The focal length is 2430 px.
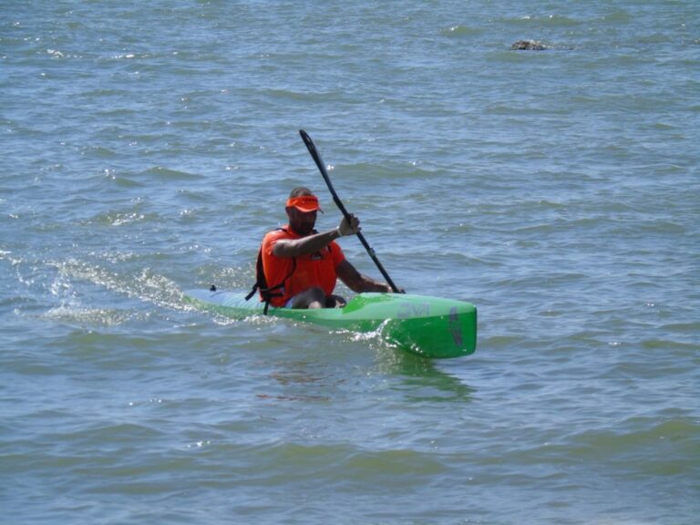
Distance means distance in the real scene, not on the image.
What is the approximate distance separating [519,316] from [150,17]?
1091 inches

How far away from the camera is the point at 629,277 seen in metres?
18.0

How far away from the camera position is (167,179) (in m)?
24.7

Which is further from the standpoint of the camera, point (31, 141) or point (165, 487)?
point (31, 141)

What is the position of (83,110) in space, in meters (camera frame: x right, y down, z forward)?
(-3.34, -1.90, 30.48)

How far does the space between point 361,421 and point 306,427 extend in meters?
0.32

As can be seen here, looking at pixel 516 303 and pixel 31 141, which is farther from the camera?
pixel 31 141

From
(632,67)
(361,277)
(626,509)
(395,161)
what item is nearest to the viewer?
(626,509)

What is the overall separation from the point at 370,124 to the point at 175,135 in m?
2.52

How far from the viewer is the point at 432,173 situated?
979 inches

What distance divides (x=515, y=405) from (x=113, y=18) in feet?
101

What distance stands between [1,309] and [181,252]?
3600 millimetres

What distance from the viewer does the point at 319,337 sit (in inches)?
592

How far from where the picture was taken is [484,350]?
48.5ft

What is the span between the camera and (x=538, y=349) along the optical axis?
14719 mm

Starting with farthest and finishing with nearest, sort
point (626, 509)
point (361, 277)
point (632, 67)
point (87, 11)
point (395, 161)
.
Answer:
point (87, 11)
point (632, 67)
point (395, 161)
point (361, 277)
point (626, 509)

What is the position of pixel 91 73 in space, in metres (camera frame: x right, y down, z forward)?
(-3.69, -2.70, 34.69)

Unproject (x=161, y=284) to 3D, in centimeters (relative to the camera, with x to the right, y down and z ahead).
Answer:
(-142, 17, 1833)

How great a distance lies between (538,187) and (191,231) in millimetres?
4185

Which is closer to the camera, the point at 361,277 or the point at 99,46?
the point at 361,277

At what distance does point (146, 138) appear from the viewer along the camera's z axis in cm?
2802

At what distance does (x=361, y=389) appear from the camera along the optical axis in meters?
13.1

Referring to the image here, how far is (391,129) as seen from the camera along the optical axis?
28.7 m
